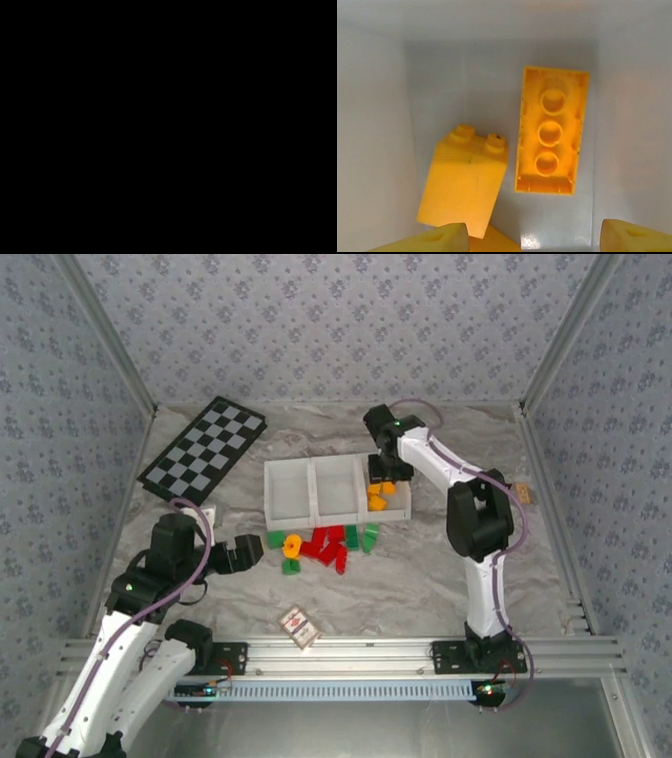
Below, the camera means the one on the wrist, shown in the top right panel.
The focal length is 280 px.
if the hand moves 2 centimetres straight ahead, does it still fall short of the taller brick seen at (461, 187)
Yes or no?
yes
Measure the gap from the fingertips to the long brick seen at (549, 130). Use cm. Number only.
5.7
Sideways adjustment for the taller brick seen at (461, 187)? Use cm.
left: 3.2
